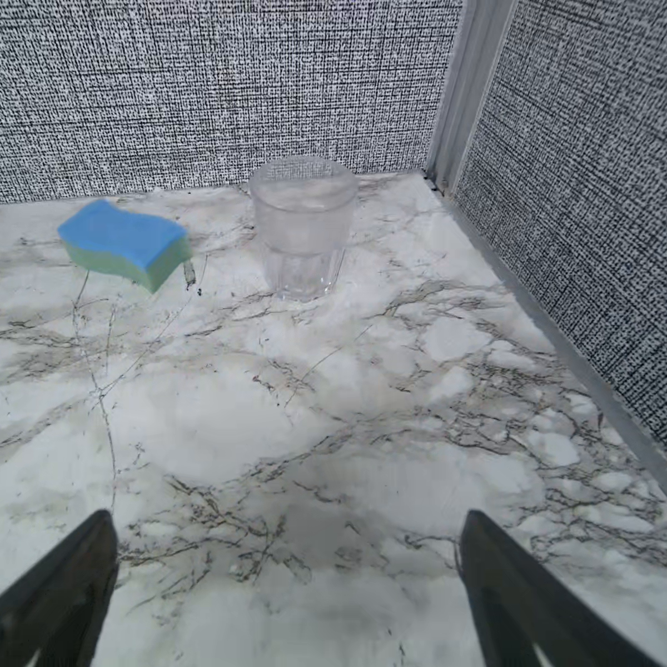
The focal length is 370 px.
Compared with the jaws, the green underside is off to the left.
